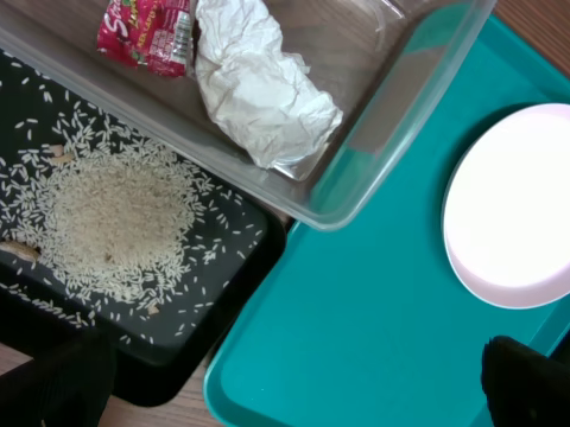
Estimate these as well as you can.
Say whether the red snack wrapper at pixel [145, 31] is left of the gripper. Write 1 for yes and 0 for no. 1
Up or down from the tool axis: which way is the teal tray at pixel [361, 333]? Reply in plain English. For pointing at the teal tray at pixel [361, 333], the required vertical shift in the tool frame is down.
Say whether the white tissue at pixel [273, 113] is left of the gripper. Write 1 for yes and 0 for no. 1
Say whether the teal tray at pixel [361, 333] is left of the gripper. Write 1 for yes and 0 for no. 0
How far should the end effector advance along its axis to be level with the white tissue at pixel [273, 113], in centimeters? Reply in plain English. The fingertips would come level with the white tissue at pixel [273, 113] after a forward move of 19.0 cm.
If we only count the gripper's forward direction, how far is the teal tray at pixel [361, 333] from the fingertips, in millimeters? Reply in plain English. The approach-axis offset between the TCP and the teal tray at pixel [361, 333] is 206 mm.
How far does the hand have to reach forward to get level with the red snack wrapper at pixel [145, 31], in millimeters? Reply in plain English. In the gripper's forward direction, the gap from the tips to the red snack wrapper at pixel [145, 31] measures 215 mm.
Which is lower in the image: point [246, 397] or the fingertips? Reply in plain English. Point [246, 397] is lower in the image.
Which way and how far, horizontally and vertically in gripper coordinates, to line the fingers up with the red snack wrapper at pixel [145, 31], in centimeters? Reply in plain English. To line the gripper up with the red snack wrapper at pixel [145, 31] in its own frame, it should move 10.5 cm left and 7.0 cm up.
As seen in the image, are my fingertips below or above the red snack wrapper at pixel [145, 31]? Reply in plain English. The fingertips appear below the red snack wrapper at pixel [145, 31] in the image.
